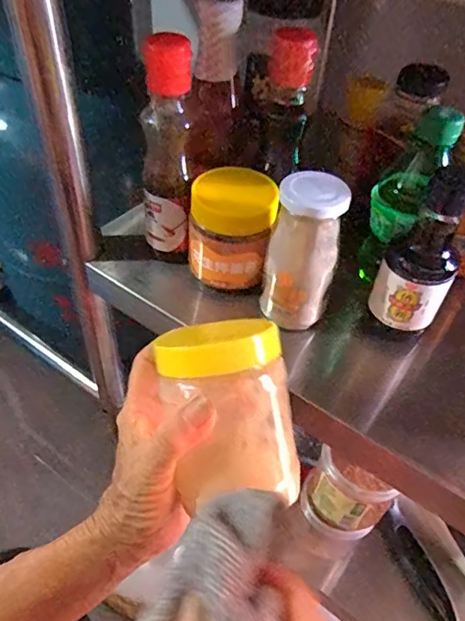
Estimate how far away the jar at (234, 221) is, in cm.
43.5
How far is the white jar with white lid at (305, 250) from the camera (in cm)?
38.9
